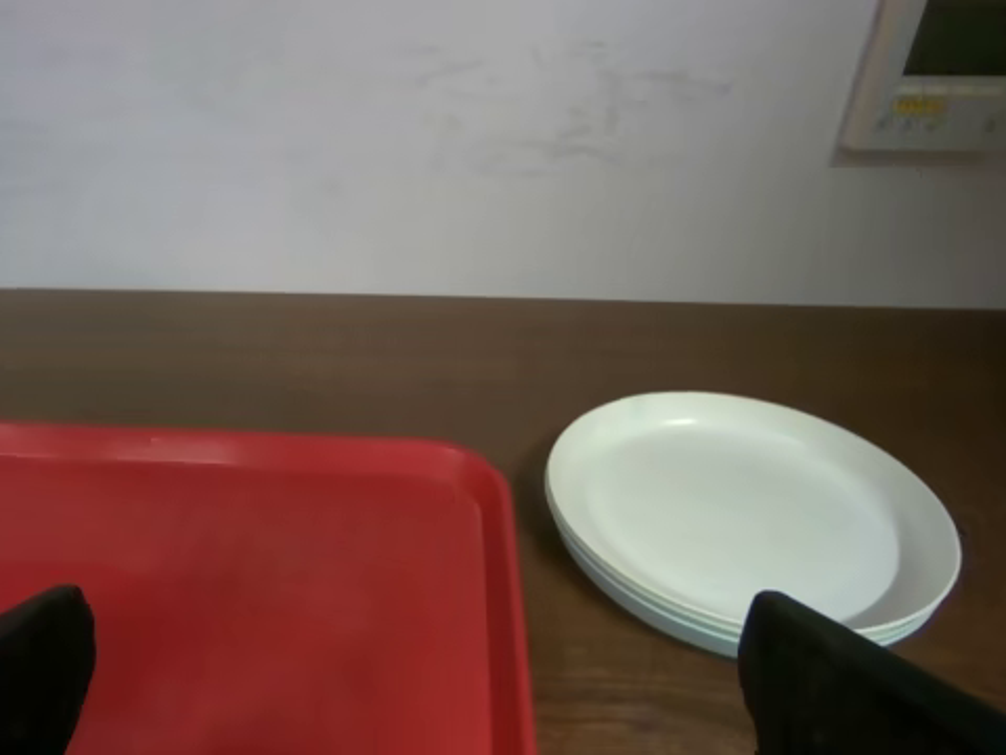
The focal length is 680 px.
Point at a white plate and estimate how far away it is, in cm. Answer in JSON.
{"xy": [724, 495], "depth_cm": 37.5}
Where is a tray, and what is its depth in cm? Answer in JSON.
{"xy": [290, 563], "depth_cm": 33.1}
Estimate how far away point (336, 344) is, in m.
0.539
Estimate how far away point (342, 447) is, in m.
0.392
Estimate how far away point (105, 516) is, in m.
0.358
